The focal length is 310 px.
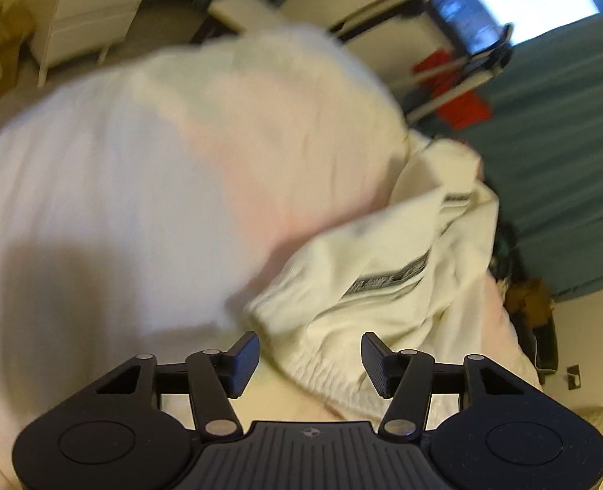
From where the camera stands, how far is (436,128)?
152.4 cm

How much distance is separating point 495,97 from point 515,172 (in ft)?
1.48

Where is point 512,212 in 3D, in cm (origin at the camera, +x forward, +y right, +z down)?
(153.9, 127.0, -21.9)

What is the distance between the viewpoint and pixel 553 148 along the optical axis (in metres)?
1.22

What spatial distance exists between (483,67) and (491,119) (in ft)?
2.12

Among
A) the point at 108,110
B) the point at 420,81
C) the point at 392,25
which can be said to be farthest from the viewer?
the point at 392,25

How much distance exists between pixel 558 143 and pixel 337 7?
1491 millimetres

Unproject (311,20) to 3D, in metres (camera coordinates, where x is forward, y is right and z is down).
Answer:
(1.515, 0.048, -1.380)

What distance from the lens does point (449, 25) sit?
4.312 ft

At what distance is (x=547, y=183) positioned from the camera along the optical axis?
1.33 metres

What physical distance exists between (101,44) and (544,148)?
2234mm

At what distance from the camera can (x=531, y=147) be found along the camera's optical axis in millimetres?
1300

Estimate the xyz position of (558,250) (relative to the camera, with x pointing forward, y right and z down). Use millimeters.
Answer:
(1464, 1648, 3)

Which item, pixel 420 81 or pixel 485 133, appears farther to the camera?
pixel 485 133

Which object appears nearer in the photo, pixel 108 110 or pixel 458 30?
pixel 108 110

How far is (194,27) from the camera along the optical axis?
1297 millimetres

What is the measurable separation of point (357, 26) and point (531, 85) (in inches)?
41.68

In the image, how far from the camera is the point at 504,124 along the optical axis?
1321 millimetres

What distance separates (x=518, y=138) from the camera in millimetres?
1316

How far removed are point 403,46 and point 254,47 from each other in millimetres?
1490

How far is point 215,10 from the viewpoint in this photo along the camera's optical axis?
0.80m

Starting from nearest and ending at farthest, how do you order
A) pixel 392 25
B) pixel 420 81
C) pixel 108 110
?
pixel 108 110, pixel 420 81, pixel 392 25
